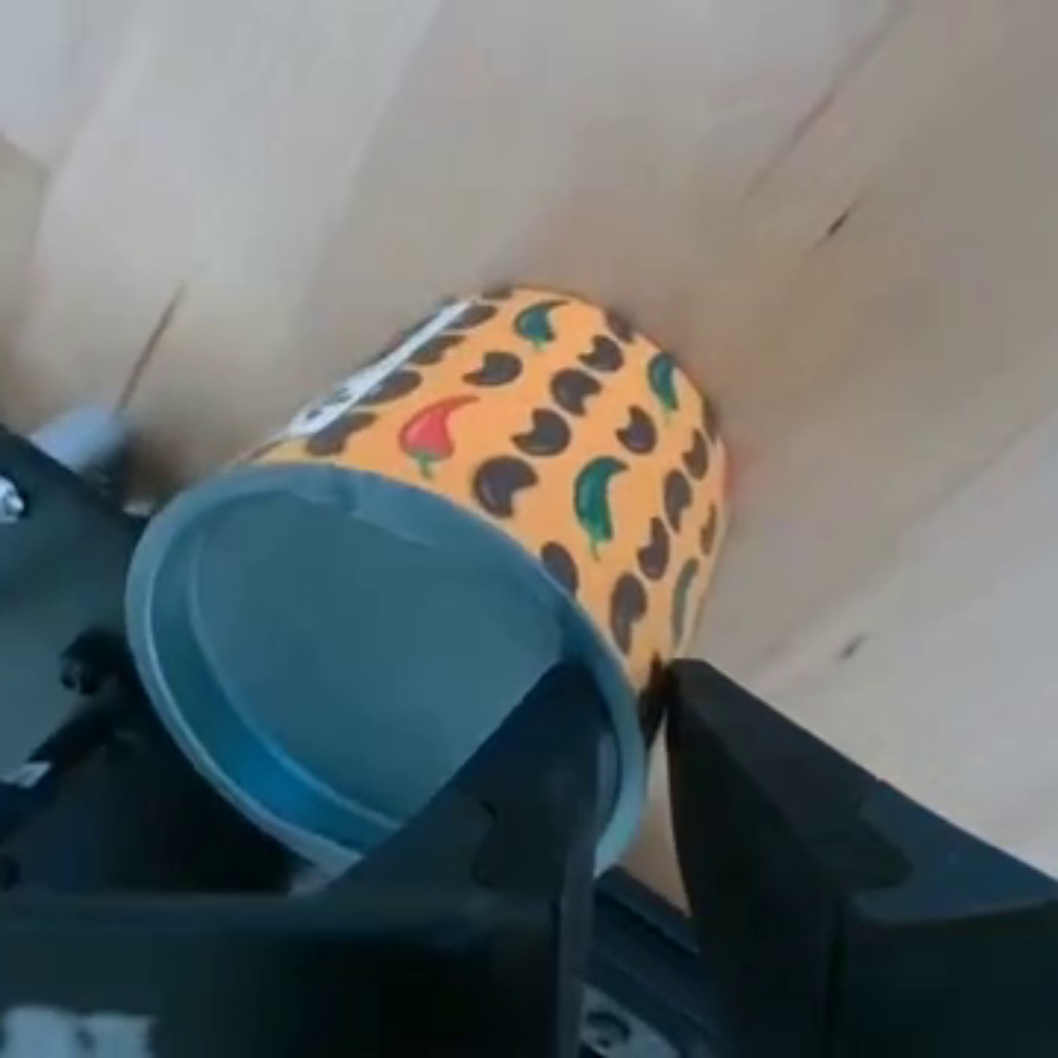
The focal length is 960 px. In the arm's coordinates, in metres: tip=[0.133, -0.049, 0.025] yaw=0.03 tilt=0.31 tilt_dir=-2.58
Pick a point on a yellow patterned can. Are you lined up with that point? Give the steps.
Yellow patterned can: pixel (459, 533)
Going straight down, the gripper lands at: (678, 516)
Error right in the picture ≈ -0.016 m
Error up in the picture ≈ 0.024 m
Picture right, in the arm's axes = (cos(yaw), sin(yaw)) = (cos(0.03), sin(0.03)) = (1.000, 0.030)
Picture up, in the arm's axes = (-sin(yaw), cos(yaw)) = (-0.030, 1.000)
Move = error right * picture right + error up * picture up = -0.016 * (1.000, 0.030) + 0.024 * (-0.030, 1.000) = (-0.017, 0.024) m
Target = tip + move = (0.133, -0.049) + (-0.017, 0.024) = (0.116, -0.025) m
Length of the move = sqrt((-0.017)^2 + 0.024^2) = 0.029 m
Lined up (within 0.02 m)? 0.029 >= 0.02, so no
